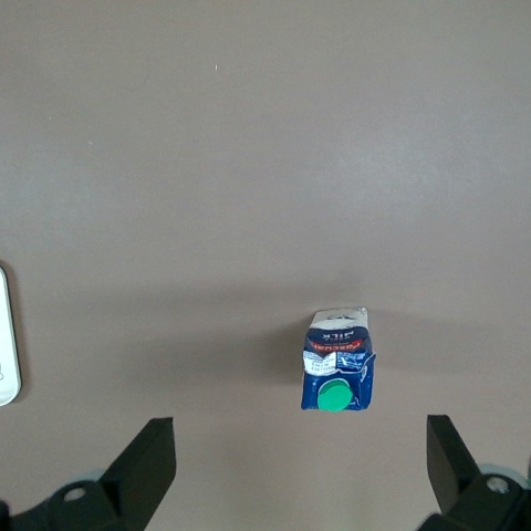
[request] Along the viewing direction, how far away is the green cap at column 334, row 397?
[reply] 41.7 cm.
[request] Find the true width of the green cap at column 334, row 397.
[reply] 3.3 cm.
